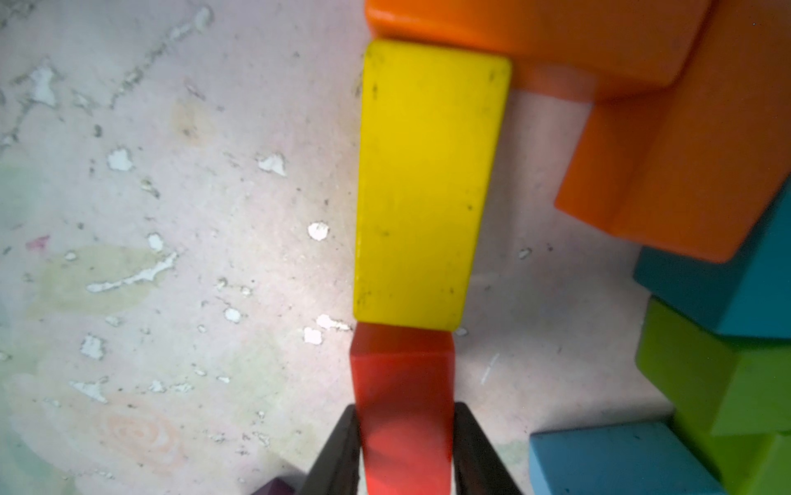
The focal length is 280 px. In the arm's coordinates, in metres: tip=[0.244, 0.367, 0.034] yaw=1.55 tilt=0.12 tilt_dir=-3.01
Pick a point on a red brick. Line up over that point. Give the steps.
Red brick: pixel (402, 385)
Going straight down, the gripper lands at: (398, 411)
Offset right in the picture ≈ 0.001 m
Offset up in the picture ≈ 0.021 m
Picture right, in the arm's axes = (cos(yaw), sin(yaw)) = (cos(1.55), sin(1.55)) = (0.021, 1.000)
Picture up, in the arm's axes = (-sin(yaw), cos(yaw)) = (-1.000, 0.021)
Move = offset right × picture right + offset up × picture up = 0.001 × (0.021, 1.000) + 0.021 × (-1.000, 0.021) = (-0.021, 0.001) m
Goal = tip + move = (0.244, 0.367) + (-0.021, 0.001) = (0.223, 0.368) m
Length of the move = √((-0.021)² + 0.001²) = 0.021 m
Lined up before the move (within 0.02 m)? 0.021 ≥ 0.02, so no
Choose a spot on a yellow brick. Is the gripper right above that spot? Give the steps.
Yellow brick: pixel (428, 183)
Going straight down, the gripper lands at: (398, 411)
Offset right in the picture ≈ 0.006 m
Offset up in the picture ≈ 0.073 m
Picture right, in the arm's axes = (cos(yaw), sin(yaw)) = (cos(1.55), sin(1.55)) = (0.021, 1.000)
Picture up, in the arm's axes = (-sin(yaw), cos(yaw)) = (-1.000, 0.021)
Move = offset right × picture right + offset up × picture up = 0.006 × (0.021, 1.000) + 0.073 × (-1.000, 0.021) = (-0.073, 0.008) m
Goal = tip + move = (0.244, 0.367) + (-0.073, 0.008) = (0.171, 0.375) m
Length of the move = √((-0.073)² + 0.008²) = 0.073 m
Lined up (within 0.02 m)? 0.073 ≥ 0.02, so no
